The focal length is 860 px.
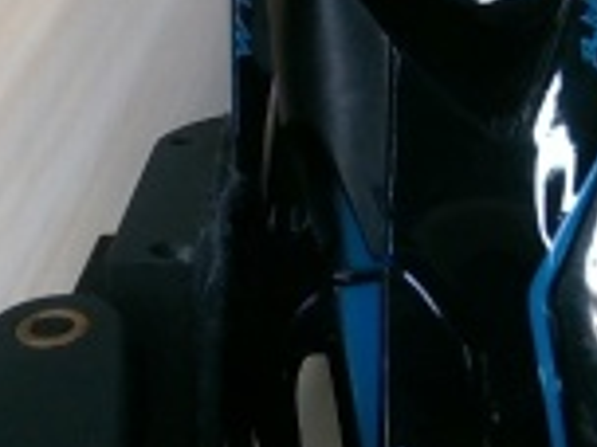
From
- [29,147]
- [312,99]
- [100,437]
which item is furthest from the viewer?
[29,147]

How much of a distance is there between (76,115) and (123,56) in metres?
0.013

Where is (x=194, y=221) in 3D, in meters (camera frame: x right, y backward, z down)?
(-0.010, -0.081, 0.000)

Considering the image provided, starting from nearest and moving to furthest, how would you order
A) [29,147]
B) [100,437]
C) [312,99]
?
[100,437]
[312,99]
[29,147]

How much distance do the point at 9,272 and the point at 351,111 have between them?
8.6 centimetres

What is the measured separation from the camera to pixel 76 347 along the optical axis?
6.9cm

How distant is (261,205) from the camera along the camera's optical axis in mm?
87

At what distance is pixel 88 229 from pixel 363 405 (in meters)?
0.082

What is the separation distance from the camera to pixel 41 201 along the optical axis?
14.5 centimetres

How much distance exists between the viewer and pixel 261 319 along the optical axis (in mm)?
85

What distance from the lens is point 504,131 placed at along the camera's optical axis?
76 mm

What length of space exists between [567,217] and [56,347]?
44mm

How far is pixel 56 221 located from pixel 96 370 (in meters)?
0.083

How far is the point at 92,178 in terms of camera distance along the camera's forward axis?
14.5cm

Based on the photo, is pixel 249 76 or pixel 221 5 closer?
pixel 249 76

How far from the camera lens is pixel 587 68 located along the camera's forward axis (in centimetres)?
7.5

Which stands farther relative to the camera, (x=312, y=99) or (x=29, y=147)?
(x=29, y=147)

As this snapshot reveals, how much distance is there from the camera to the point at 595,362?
71 millimetres

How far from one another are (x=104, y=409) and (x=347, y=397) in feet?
0.072

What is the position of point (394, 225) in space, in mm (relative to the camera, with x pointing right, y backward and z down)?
(9, -76, 0)

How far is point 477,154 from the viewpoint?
0.249 feet

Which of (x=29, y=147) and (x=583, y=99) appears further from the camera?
(x=29, y=147)

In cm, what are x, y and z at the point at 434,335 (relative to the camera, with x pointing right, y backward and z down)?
(1.1, -7.4, 0.9)
